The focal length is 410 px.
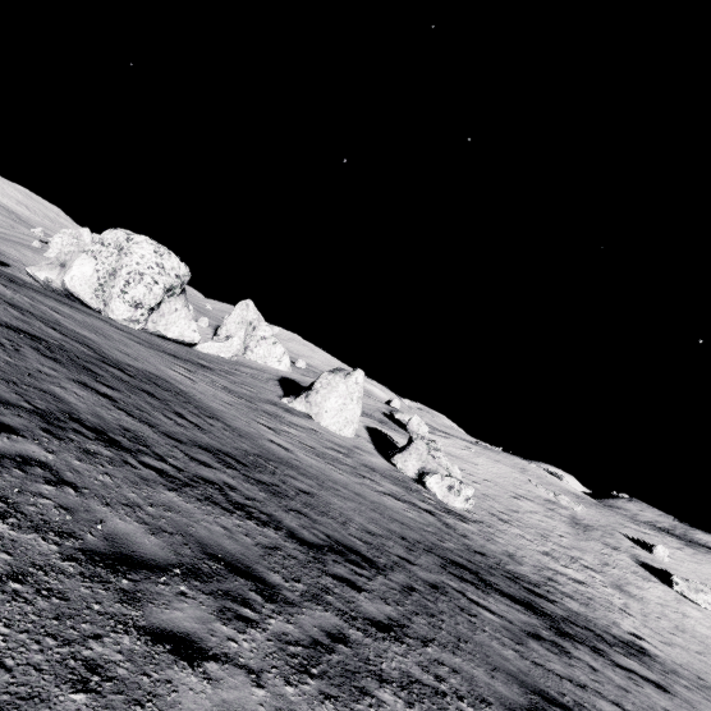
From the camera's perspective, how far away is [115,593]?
379cm

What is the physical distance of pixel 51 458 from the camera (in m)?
5.49

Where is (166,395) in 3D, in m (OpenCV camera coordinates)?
(-6.60, 1.40, 14.36)

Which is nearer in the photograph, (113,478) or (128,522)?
(128,522)

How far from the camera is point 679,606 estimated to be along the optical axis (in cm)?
2861

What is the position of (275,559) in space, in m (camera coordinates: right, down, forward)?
(-1.24, 3.16, 6.50)

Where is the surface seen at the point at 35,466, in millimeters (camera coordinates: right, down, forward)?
(-3937, 1355, 5079)

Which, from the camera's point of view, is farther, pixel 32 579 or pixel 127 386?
pixel 127 386

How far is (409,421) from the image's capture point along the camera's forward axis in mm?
41886

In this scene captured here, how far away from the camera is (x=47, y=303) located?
67.8ft

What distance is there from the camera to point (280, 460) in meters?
14.1

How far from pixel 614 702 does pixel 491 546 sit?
36.7 ft

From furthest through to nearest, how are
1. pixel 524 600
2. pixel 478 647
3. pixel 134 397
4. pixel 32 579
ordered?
pixel 524 600, pixel 134 397, pixel 478 647, pixel 32 579

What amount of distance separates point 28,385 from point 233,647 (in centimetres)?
669

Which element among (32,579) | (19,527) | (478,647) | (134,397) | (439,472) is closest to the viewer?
(32,579)

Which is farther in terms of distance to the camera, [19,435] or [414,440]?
[414,440]

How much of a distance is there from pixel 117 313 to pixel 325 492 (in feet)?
88.7

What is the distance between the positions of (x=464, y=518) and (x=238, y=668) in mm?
21383

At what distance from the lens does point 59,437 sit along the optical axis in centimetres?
626

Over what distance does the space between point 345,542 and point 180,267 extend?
32.0 meters

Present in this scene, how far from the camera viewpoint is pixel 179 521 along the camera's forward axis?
589 centimetres

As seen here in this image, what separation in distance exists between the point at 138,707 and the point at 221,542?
10.4 ft

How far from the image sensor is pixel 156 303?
33.8 m
